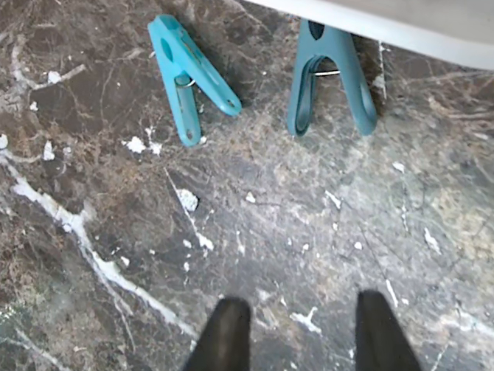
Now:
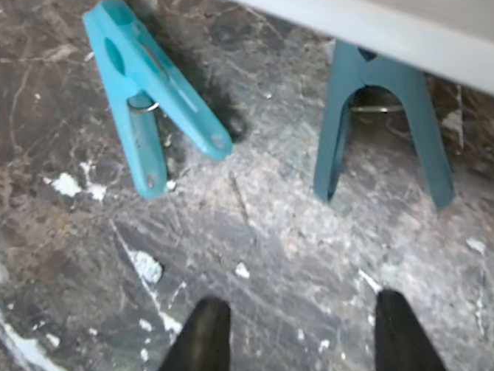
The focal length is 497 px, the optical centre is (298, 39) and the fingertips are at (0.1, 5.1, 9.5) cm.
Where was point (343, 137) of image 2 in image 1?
[308, 95]
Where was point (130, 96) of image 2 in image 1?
[176, 76]
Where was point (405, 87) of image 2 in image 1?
[342, 59]
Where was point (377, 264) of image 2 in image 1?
[336, 185]
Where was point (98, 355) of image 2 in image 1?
[155, 270]
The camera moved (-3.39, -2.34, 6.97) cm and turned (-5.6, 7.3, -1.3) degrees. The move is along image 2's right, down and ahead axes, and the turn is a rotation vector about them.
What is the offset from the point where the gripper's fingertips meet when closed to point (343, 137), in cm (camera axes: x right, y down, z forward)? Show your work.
Match in image 1: (308, 95)
Lens distortion: small
With the camera's turn undone = (308, 95) rotated by (5.6, -7.3, 1.3) degrees = (244, 46)
Shift in x = 244 − 343 = -99 px
Pixels from centre = 244 − 298 = -54 px
Depth = (focal length × move right − pixels from centre × move ahead) / shift = (497 × (-3.39) − (-54) × 6.97) / (-99) = (-1684.83 − (-376.38)) / (-99) = -1308.45 / (-99) = 13.2 cm
Right of the camera ≈ 1.2 cm
Down from the camera ≈ 2.4 cm
Offset = (right, down, depth) − fingertips = (1.2, 2.4, 13.2) − (0.1, 5.1, 9.5) = (1.1, -2.7, 3.7) cm
If I closed now, would that point be between the fingertips? no
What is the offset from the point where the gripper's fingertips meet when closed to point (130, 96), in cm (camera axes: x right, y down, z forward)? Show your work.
Match in image 1: (176, 76)
Lens distortion: small
With the camera's turn undone = (176, 76) rotated by (5.6, -7.3, 1.3) degrees = (106, 24)
Shift in y = 24 − 96 = -72 px
Pixels from centre = 24 − 39 = -15 px
Depth = (focal length × move down − pixels from centre × move ahead) / shift = (497 × (-2.34) − (-15) × 6.97) / (-72) = (-1162.98 − (-104.55)) / (-72) = -1058.43 / (-72) = 14.7 cm
Right of the camera = (x − centre x) × depth / focal length = (130 − 298) × 14.7 / 497 = -5.0 cm
Down from the camera = (y − centre y) × depth / focal length = (96 − 39) × 14.7 / 497 = 1.7 cm
Offset = (right, down, depth) − fingertips = (-5.0, 1.7, 14.7) − (0.1, 5.1, 9.5) = (-5.1, -3.4, 5.2) cm
If I closed now, would that point be between the fingertips? no
